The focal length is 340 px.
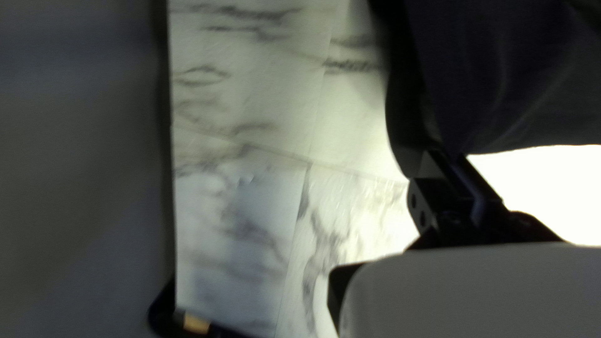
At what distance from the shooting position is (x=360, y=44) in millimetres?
288

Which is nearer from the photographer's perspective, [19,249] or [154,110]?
[19,249]

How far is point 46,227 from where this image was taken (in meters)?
0.292

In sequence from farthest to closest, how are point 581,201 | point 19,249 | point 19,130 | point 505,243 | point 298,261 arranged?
1. point 298,261
2. point 581,201
3. point 19,249
4. point 19,130
5. point 505,243

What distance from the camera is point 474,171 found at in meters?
0.138

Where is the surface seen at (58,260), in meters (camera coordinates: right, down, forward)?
(-0.223, 0.075, 0.314)

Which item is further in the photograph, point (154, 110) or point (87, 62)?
point (154, 110)

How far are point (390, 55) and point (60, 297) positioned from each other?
376mm

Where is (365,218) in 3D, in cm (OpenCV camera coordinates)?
(6.6, 4.2, 36.4)

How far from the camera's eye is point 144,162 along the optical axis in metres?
0.387

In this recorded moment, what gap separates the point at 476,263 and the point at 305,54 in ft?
0.855

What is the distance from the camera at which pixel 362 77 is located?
0.299 metres

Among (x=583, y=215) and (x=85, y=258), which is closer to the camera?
(x=583, y=215)

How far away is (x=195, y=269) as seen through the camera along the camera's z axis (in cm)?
47.2

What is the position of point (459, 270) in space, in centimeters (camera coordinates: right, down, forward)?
(3.5, 2.1, 7.7)

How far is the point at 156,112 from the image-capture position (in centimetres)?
37.1

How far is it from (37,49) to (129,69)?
0.087 metres

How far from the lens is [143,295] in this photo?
468 millimetres

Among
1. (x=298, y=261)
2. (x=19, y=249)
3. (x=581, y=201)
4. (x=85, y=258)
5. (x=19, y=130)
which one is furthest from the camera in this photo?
(x=298, y=261)

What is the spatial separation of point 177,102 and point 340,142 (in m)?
0.175

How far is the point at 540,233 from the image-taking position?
0.361 feet

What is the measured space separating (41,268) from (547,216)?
1.482 feet

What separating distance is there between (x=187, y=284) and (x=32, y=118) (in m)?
0.309
